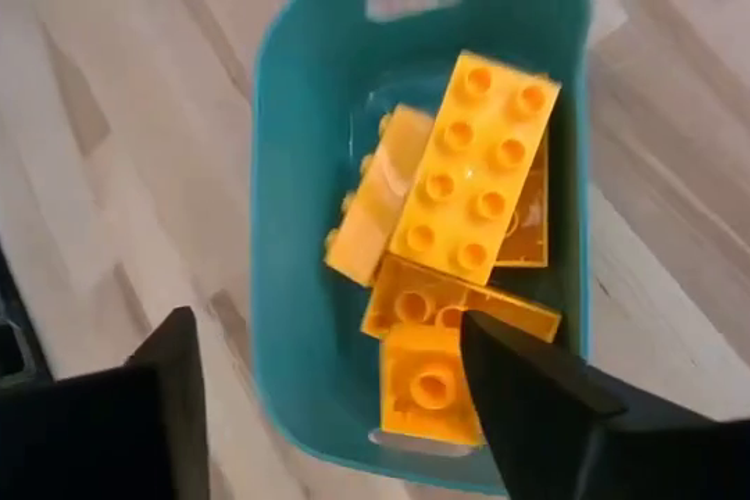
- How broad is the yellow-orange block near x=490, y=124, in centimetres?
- I'd put it at 3.1 centimetres.
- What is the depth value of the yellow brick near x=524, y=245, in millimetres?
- Close to 152 millimetres.
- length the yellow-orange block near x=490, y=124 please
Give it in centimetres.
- That's around 6.3 centimetres.
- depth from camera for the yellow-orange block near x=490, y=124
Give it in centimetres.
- Close to 13.4 centimetres.
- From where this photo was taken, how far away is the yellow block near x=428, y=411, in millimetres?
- Close to 143 millimetres.
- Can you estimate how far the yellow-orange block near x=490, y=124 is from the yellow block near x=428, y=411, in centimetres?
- Estimated: 9.1 centimetres.
